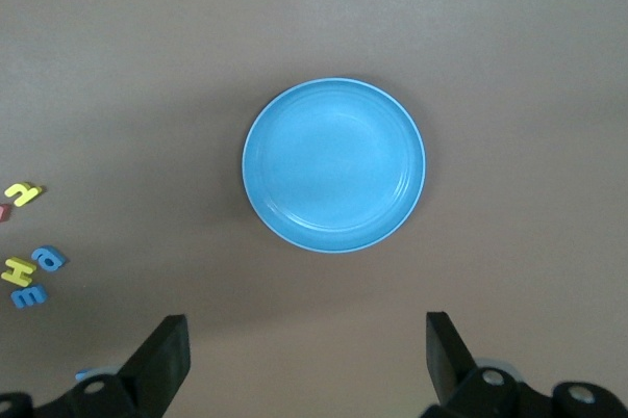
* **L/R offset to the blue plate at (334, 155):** right: 1.3 centimeters
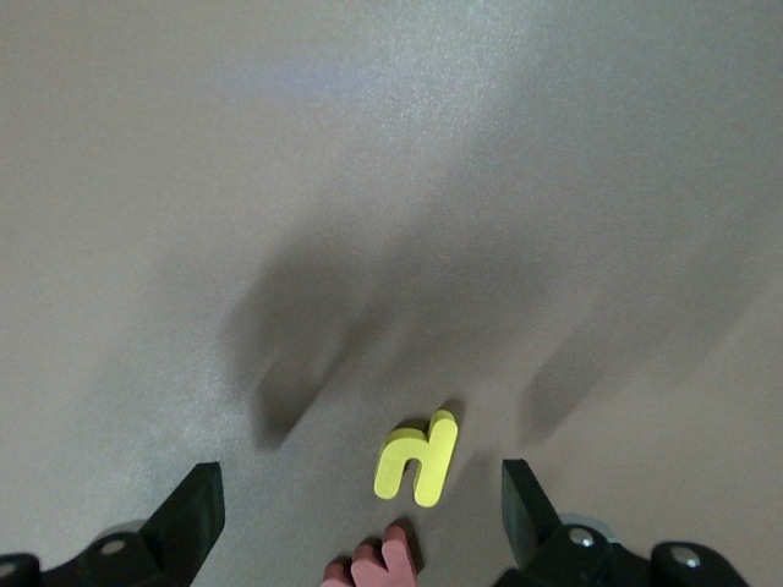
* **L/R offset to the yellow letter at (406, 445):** right: 1.5 centimeters
